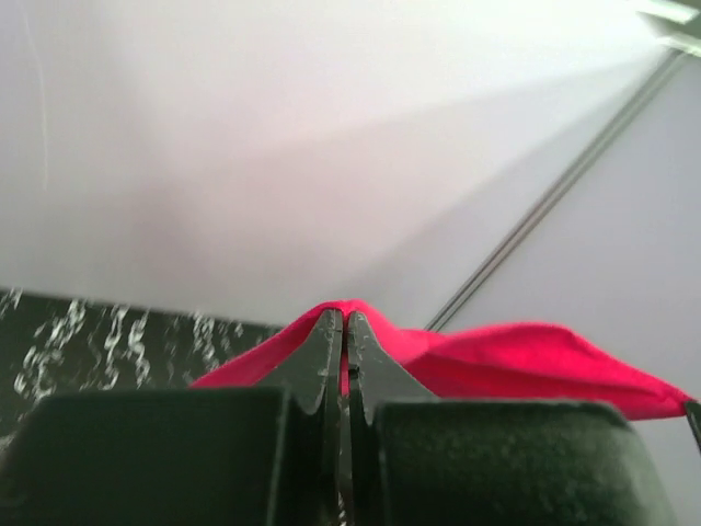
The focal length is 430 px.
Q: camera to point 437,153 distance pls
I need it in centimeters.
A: 83.6 cm
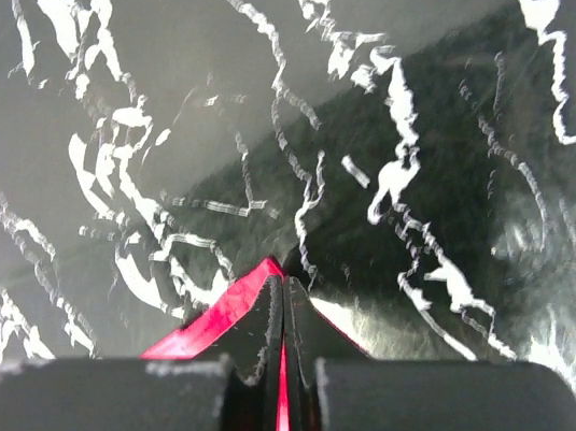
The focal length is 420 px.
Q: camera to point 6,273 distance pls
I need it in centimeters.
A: 21.4 cm
